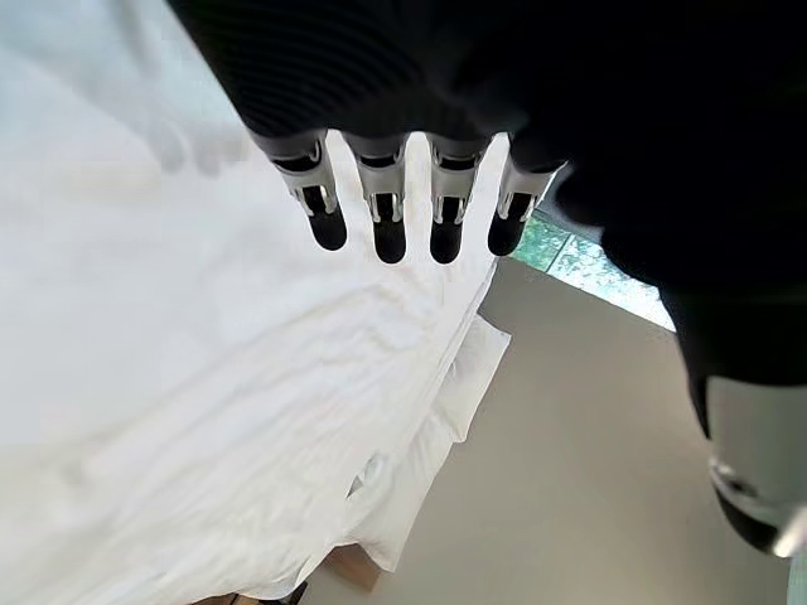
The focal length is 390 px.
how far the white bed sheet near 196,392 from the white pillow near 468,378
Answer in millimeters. 1182
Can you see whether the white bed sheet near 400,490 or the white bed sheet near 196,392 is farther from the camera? white bed sheet near 400,490
